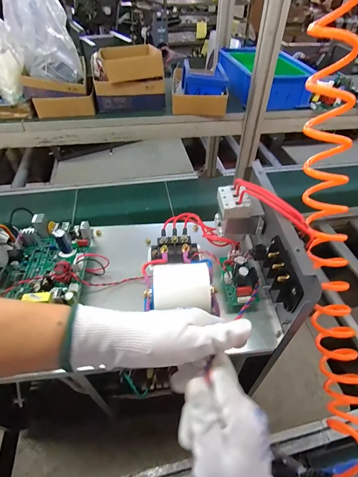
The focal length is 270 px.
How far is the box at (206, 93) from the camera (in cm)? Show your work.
Edge pixels: (187, 60), (187, 115)
Actual size ≈ 14.3 cm
Size in the image = 115 - 60 = 55 px
Depth = focal length * actual size / size in the image = 270 * 14.3 / 55 = 70.2 cm
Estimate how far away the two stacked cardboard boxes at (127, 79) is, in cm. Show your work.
Edge pixels: (92, 75), (164, 75)
Actual size ≈ 18.7 cm
Size in the image = 164 - 92 = 72 px
Depth = focal length * actual size / size in the image = 270 * 18.7 / 72 = 70.1 cm
